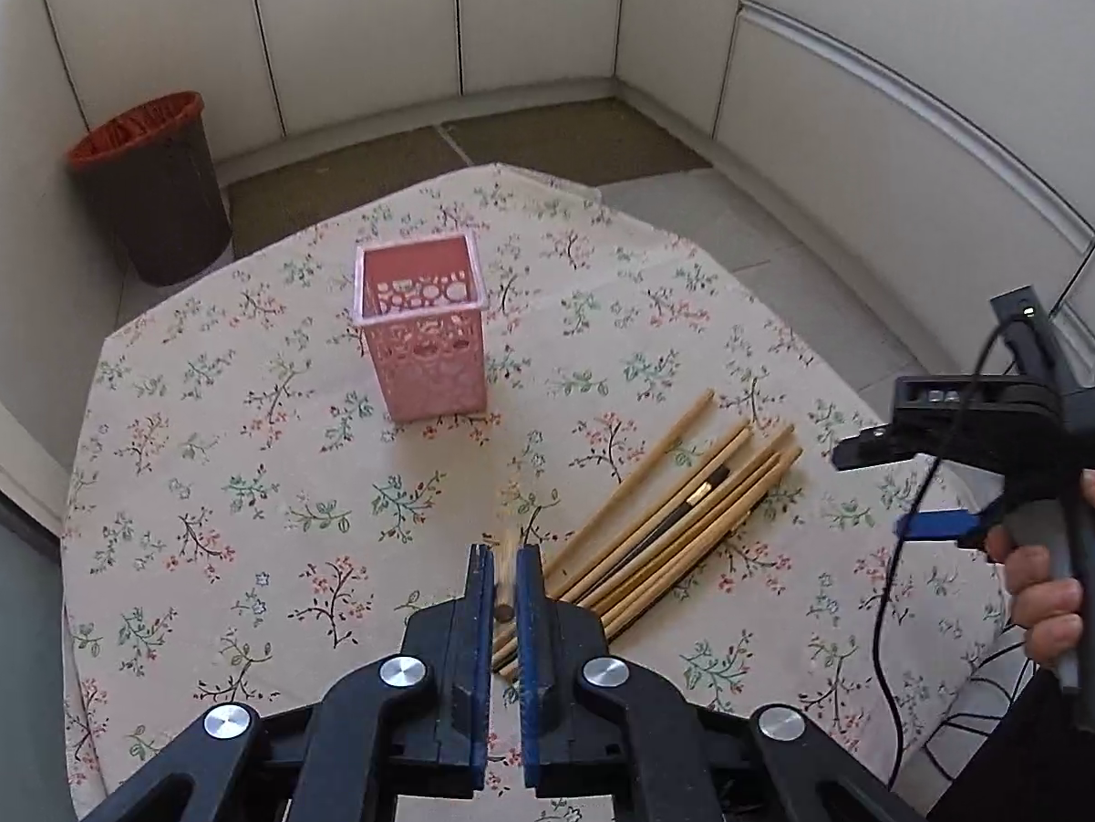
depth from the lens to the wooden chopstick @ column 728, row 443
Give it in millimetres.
368

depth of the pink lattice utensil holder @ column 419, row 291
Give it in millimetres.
370

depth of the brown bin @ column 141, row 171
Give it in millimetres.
689

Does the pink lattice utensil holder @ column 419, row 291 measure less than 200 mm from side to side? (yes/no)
Yes

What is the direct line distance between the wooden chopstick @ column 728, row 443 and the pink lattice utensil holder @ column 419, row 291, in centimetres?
23.6

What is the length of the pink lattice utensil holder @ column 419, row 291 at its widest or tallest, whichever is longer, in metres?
0.118

